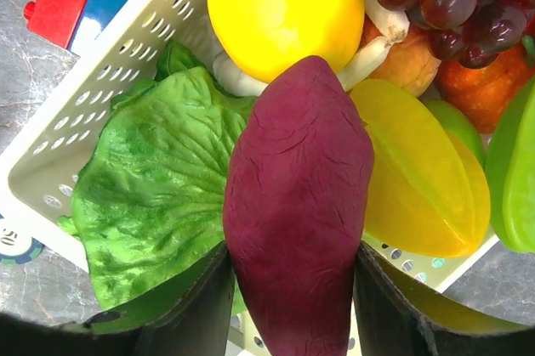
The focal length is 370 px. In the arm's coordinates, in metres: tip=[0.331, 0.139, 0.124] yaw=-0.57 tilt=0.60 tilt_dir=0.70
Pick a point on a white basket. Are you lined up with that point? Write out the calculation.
White basket: pixel (31, 178)
Where the gripper would land if it went straight down: (292, 246)
Offset right in the image ~ -0.112 m
Offset up in the image ~ 0.023 m
Image right, in the arm's axes = (cos(yaw), sin(yaw)) = (cos(-0.57), sin(-0.57)) = (0.842, -0.540)
Image up, in the arm's axes = (-sin(yaw), cos(yaw)) = (0.540, 0.842)
Move = offset right * image right + offset up * image up = -0.112 * (0.842, -0.540) + 0.023 * (0.540, 0.842) = (-0.082, 0.080) m
Goal = tip + move = (0.331, 0.139) + (-0.082, 0.080) = (0.249, 0.219) m
Length of the move = sqrt((-0.082)**2 + 0.080**2) = 0.115 m
Lined up (within 0.02 m)? 0.115 >= 0.02, so no
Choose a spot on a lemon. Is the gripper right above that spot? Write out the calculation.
Lemon: pixel (272, 31)
Where the gripper would land if it went straight down: (292, 246)
Offset right in the image ~ -0.004 m
Offset up in the image ~ 0.082 m
Image right, in the arm's axes = (cos(yaw), sin(yaw)) = (cos(-0.57), sin(-0.57)) = (0.842, -0.540)
Image up, in the arm's axes = (-sin(yaw), cos(yaw)) = (0.540, 0.842)
Move = offset right * image right + offset up * image up = -0.004 * (0.842, -0.540) + 0.082 * (0.540, 0.842) = (0.041, 0.071) m
Goal = tip + move = (0.331, 0.139) + (0.041, 0.071) = (0.372, 0.210) m
Length of the move = sqrt(0.041**2 + 0.071**2) = 0.082 m
Lined up (within 0.02 m)? 0.082 >= 0.02, so no
